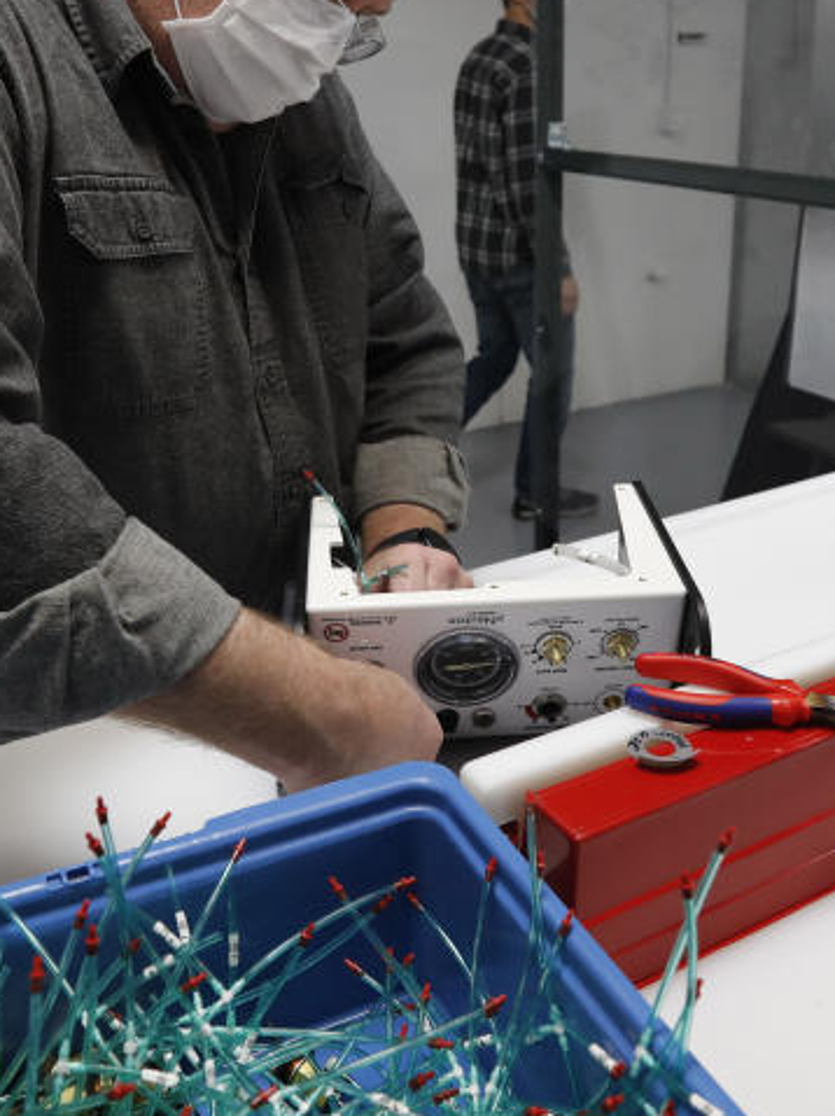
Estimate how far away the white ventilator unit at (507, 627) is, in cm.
65.8
